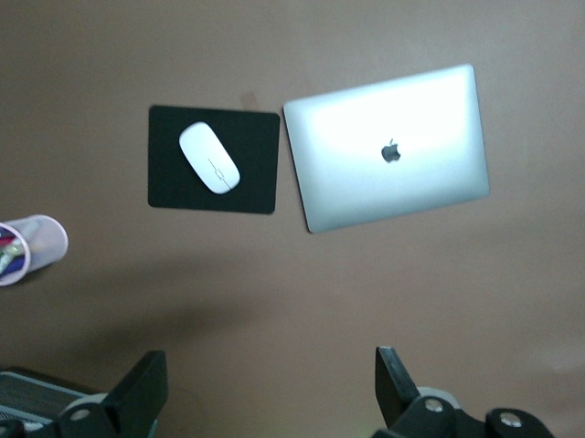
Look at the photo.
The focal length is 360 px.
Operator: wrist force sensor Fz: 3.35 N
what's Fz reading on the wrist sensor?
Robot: The wrist force sensor reads 3.35 N on Fz.
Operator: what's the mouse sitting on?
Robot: The mouse is on a dark rectangular mouse pad.
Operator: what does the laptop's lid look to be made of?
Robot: It looks like silver metal, probably aluminium.
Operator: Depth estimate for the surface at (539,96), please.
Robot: 557 mm
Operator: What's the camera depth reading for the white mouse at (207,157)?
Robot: 543 mm
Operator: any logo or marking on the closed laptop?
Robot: a dark apple logo
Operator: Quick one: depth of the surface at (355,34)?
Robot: 539 mm
